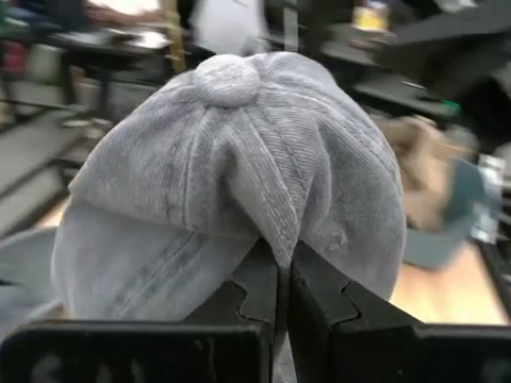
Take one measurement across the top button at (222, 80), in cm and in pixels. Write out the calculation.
Actual size ≈ 2.1 cm
Endpoints: (194, 80), (260, 80)
Size in pixels = 260 - 194 = 66 px
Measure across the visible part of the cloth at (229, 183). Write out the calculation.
Actual size ≈ 11.4 cm
Endpoints: (70, 201), (397, 166)
Size in pixels = √((397 - 70)² + (201 - 166)²) = 329 px
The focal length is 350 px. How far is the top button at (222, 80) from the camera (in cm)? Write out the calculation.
Distance from the camera = focal length · actual size / size in pixels = 350 · 2.1 / 66 = 11.1 cm
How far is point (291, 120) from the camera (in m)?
0.104
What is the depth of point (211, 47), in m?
3.149
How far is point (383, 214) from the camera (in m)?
0.117
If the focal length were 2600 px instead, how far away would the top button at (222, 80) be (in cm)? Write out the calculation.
Distance from the camera = focal length · actual size / size in pixels = 2600 · 2.1 / 66 = 82.7 cm
